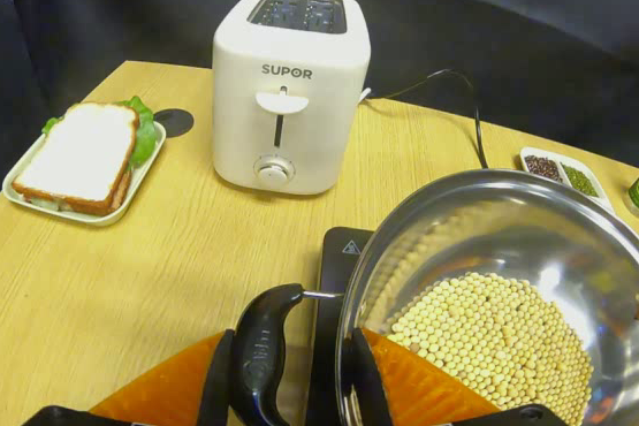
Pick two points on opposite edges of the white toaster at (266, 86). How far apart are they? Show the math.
Actual span ≈ 11.6 cm
Edges: (213, 78), (358, 100)
Apparent span = √((358 - 213)² + (100 - 78)²) = 147 px
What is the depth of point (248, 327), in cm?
13.4
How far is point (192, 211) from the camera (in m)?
0.324
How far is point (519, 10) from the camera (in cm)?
47.2
